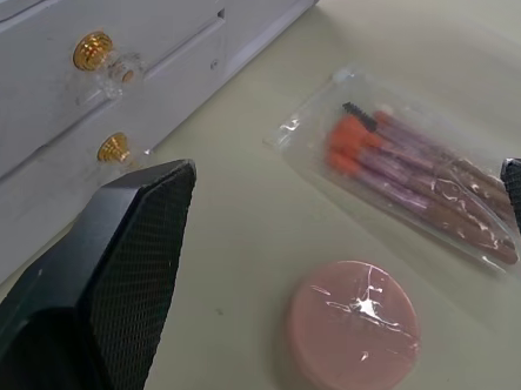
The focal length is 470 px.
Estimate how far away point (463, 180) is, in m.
0.258
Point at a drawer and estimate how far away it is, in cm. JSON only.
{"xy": [8, 87], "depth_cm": 12.4}
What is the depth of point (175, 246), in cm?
8.8
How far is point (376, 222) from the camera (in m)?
0.236
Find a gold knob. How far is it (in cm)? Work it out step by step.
Pixel: (92, 51)
Opposite edges: (76, 67), (107, 36)
Apparent span = sqrt((107 - 76)^2 + (67 - 36)^2) = 44 px
Real span ≈ 1.3 cm
Distance = focal length * real span / apparent span = 470 * 1.3 / 44 = 13.9 cm
